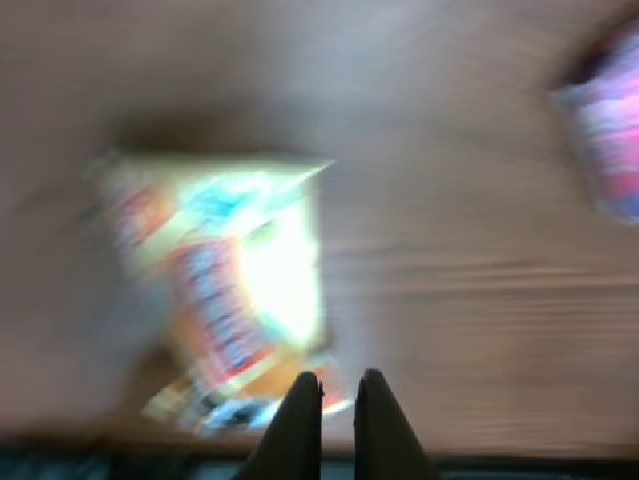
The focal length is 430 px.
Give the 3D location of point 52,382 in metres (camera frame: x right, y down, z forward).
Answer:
(-0.205, 0.109, 0.336)

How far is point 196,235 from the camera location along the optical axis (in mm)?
249

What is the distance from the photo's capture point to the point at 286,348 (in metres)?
0.283

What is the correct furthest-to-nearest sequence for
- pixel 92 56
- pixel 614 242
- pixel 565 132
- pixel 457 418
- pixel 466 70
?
1. pixel 457 418
2. pixel 614 242
3. pixel 565 132
4. pixel 466 70
5. pixel 92 56

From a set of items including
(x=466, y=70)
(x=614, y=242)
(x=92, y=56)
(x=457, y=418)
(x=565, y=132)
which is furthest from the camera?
(x=457, y=418)

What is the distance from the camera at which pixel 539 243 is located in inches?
13.32

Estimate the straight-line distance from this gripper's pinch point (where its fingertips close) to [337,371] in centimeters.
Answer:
27.7

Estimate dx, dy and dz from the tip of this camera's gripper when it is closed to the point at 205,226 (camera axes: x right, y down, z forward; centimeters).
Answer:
(-6.6, -4.2, 15.3)

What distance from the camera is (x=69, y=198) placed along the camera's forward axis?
0.945 feet

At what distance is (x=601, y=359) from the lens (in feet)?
1.270

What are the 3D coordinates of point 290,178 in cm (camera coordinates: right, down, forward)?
(-1.7, -3.7, 26.1)

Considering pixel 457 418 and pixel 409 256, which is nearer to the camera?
pixel 409 256

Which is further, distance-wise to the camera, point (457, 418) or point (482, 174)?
point (457, 418)

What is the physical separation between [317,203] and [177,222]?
10.1 cm

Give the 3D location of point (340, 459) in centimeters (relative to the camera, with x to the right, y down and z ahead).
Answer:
(1.9, 20.1, 39.4)

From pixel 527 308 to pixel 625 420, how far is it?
0.189 m

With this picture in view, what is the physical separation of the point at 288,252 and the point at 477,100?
16.5cm

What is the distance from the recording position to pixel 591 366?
15.33 inches

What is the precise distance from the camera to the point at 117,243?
0.302 meters

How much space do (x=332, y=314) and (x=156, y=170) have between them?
0.168 metres

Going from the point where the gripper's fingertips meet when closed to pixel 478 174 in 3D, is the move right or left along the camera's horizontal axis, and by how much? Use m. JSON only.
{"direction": "right", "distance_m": 0.114}

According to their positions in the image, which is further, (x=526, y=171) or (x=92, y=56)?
(x=526, y=171)

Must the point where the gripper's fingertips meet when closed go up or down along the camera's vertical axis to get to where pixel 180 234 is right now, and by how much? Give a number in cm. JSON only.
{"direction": "up", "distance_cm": 3.7}

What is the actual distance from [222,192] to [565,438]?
16.17 inches

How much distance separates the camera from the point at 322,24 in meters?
0.267

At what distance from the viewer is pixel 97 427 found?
13.57 inches

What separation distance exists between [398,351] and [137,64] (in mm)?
283
